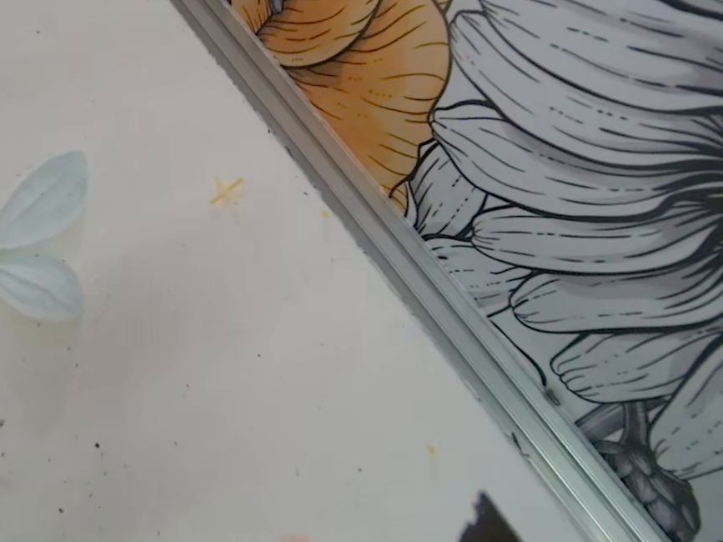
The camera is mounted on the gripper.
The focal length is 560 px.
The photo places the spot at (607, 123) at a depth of twenty-eight centimetres.
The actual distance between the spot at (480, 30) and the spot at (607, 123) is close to seven centimetres.
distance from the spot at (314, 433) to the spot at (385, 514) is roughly four centimetres
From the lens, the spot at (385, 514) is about twenty-five centimetres away.
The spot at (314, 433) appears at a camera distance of twenty-five centimetres.
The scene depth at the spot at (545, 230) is thirty-two centimetres.
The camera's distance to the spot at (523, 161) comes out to thirty-one centimetres.
